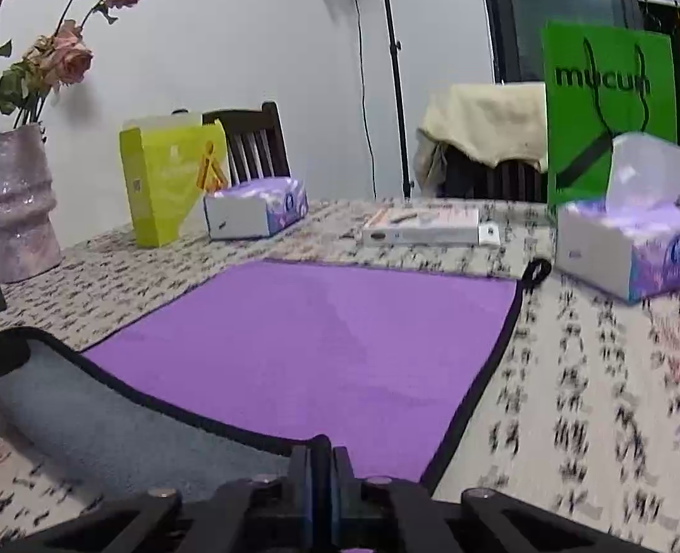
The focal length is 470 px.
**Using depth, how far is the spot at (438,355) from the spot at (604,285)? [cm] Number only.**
18.8

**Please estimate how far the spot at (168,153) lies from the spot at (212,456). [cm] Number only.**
59.5

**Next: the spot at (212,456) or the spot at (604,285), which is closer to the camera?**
spot at (212,456)

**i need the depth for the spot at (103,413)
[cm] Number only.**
21.1

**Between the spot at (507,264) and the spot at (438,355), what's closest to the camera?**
spot at (438,355)

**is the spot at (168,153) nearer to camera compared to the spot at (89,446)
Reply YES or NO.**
NO

